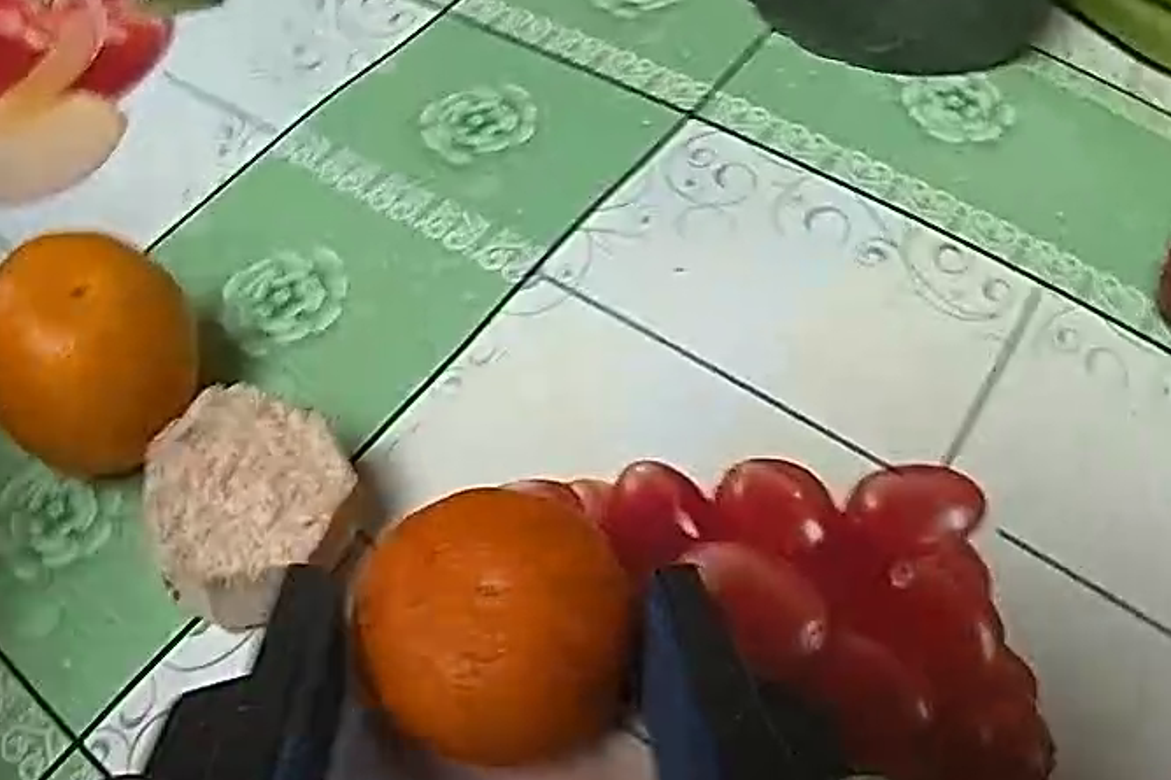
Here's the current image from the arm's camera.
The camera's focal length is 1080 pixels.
If the camera had to face the beige chunk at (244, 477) squarely, which way would it rotate, right or left?
(A) left
(B) right
(A)
Reading the photo left to right like a line of English text, do you come to the beige chunk before or after the photo's centre?
(A) after
(B) before
(B)
Scanning the photo from top to bottom, which of the beige chunk or the orange at (496, 619) would you reach last?
(A) the orange
(B) the beige chunk
(A)
